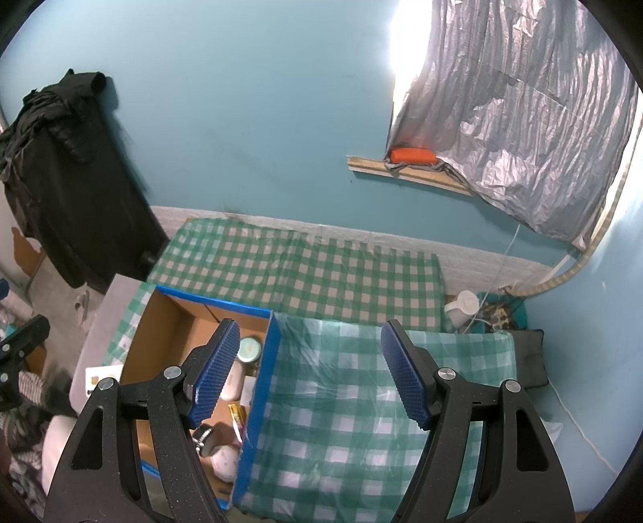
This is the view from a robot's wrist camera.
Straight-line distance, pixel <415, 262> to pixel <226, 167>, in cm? Looks like 79.6 centimeters.
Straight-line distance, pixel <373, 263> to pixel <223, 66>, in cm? Looks like 84.2 centimeters.
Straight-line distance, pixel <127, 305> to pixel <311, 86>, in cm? Looks like 71.8 centimeters.
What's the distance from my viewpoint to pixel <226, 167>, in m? Depth: 0.821 meters.
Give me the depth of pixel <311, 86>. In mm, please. Looks like 537 millimeters.
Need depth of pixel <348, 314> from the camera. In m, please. That's 0.816 meters.
